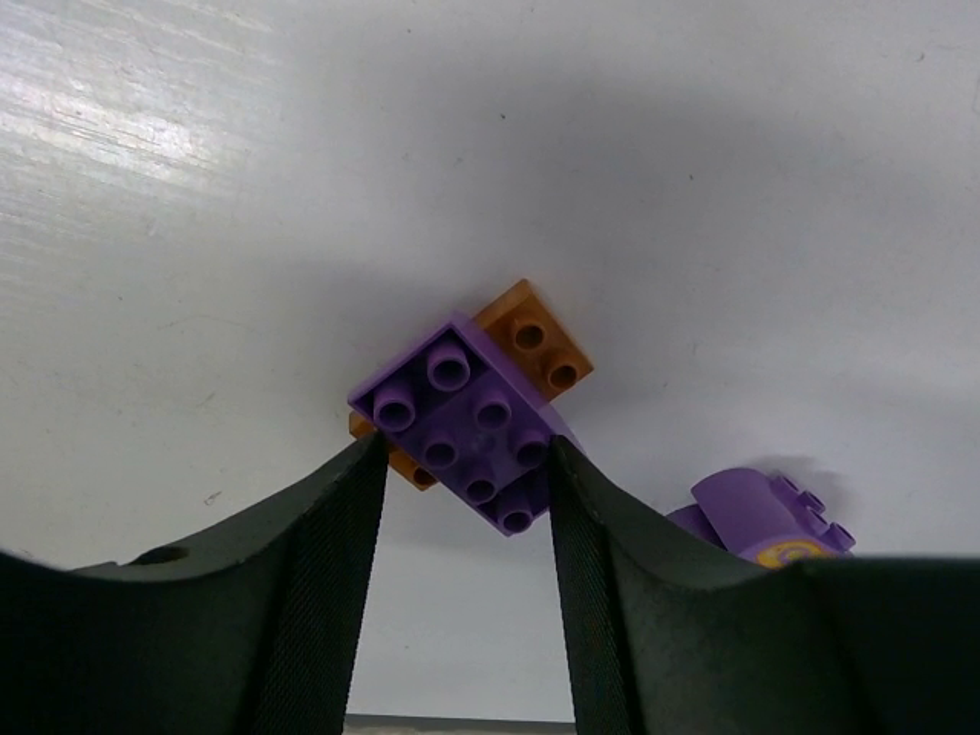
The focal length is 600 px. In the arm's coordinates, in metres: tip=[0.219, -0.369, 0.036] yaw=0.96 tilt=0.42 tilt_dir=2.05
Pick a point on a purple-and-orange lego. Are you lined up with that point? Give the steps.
Purple-and-orange lego: pixel (460, 406)
Where the gripper would land: (464, 442)
Offset right in the picture ≈ -0.002 m
Offset up in the picture ≈ 0.017 m
Picture right, in the arm's axes = (cos(yaw), sin(yaw)) = (cos(0.96), sin(0.96)) = (0.574, 0.819)
Picture up, in the arm's axes = (-sin(yaw), cos(yaw)) = (-0.819, 0.574)
Move = offset right × picture right + offset up × picture up = -0.002 × (0.574, 0.819) + 0.017 × (-0.819, 0.574) = (-0.015, 0.008) m
Goal = tip + move = (0.219, -0.369) + (-0.015, 0.008) = (0.204, -0.361) m
Distance to move = √((-0.015)² + 0.008²) = 0.017 m
Lined up (within 0.02 m)? 0.017 < 0.02, so yes
